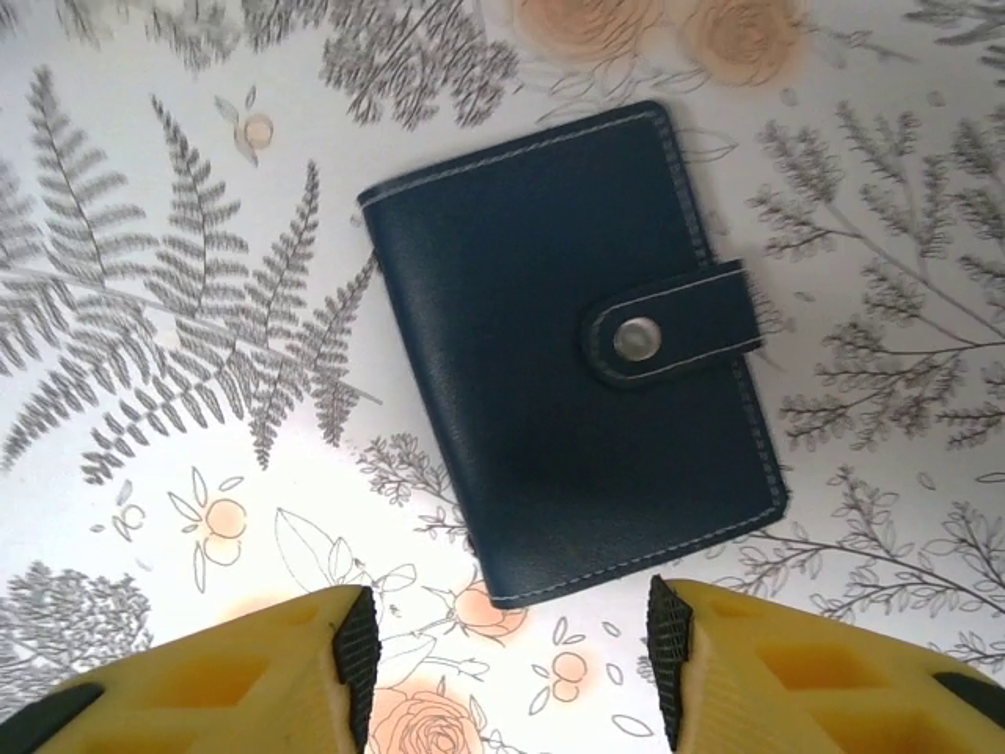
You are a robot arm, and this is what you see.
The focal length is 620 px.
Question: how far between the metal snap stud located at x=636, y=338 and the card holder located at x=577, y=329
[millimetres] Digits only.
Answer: 14

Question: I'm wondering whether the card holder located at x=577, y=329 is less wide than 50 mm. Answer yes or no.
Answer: no

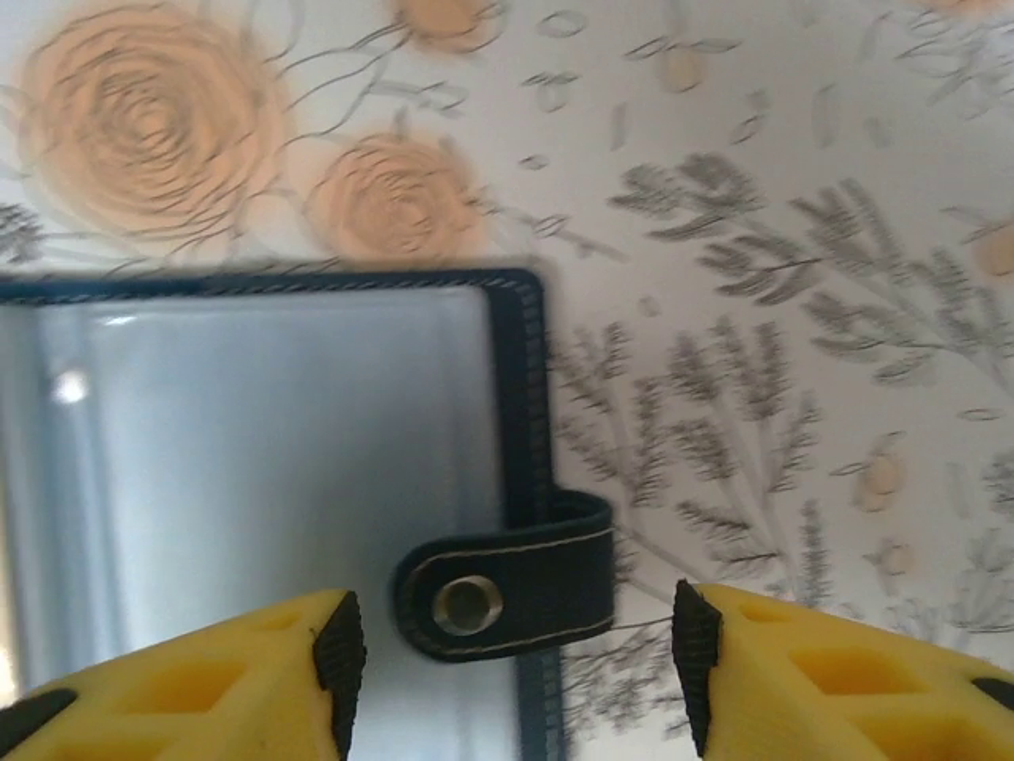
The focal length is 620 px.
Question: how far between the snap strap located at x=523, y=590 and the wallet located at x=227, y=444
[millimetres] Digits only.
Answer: 58

